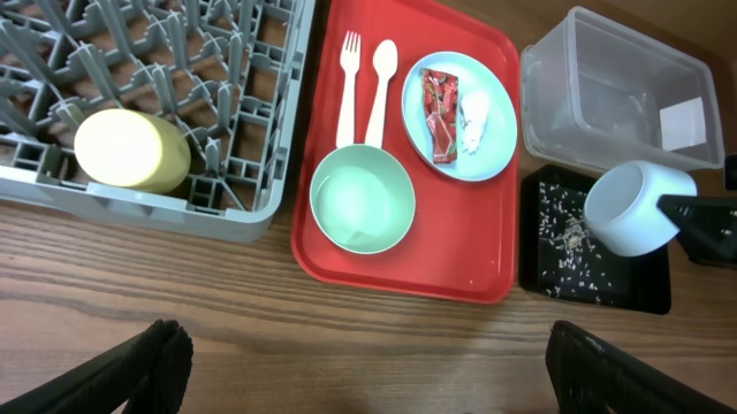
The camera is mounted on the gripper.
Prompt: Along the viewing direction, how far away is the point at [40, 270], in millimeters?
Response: approximately 324 mm

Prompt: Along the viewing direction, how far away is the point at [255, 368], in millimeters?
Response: approximately 373 mm

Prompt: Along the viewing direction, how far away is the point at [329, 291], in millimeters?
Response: approximately 415 mm

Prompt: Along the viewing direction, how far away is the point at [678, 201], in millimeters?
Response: approximately 386 mm

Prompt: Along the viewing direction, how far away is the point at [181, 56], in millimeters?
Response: approximately 363 mm

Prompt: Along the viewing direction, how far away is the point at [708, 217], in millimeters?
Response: approximately 381 mm

